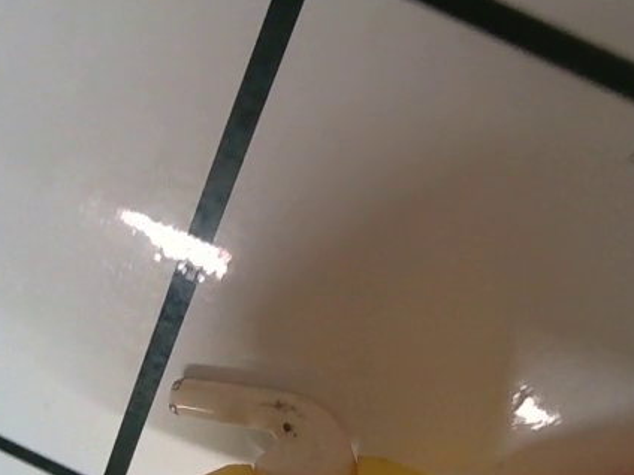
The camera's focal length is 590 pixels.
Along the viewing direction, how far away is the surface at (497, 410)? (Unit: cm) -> Around 8.9 centimetres.
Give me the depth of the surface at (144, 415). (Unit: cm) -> Estimated at 10.0 centimetres.
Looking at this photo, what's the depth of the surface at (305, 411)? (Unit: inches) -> Looks like 3.6 inches.
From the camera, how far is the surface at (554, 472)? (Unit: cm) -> I'd estimate 9.1 centimetres.
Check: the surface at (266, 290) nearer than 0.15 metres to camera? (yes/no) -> yes
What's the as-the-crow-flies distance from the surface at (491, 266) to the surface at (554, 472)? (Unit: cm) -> My estimate is 3.6 centimetres.
